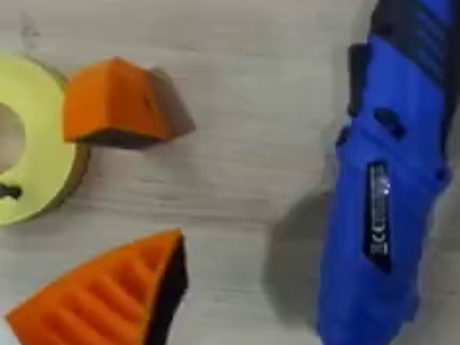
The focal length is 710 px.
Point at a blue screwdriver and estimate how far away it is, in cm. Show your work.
Position in the image: (408, 64)
Endpoints: (339, 165), (449, 180)
Apparent size = √((449 - 339)² + (180 - 165)²) = 111 px
Real size ≈ 5.3 cm
Depth = focal length · real size / apparent size = 710 · 5.3 / 111 = 33.9 cm
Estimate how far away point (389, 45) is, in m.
0.327
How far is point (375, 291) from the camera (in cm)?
32.6
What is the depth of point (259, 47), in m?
0.368
